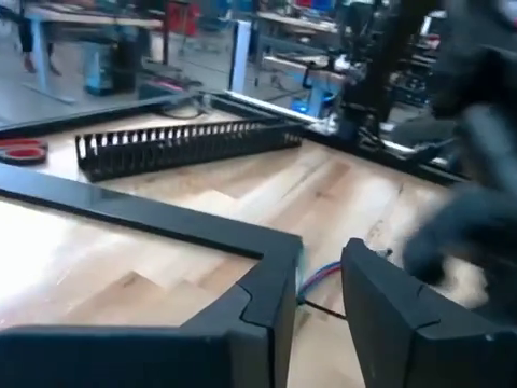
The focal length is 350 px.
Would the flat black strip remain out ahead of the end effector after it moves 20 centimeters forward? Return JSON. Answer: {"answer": true}
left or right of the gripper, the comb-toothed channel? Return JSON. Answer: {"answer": "left"}
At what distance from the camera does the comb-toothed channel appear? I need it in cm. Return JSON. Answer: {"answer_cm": 52.1}
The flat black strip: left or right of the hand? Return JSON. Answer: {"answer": "left"}
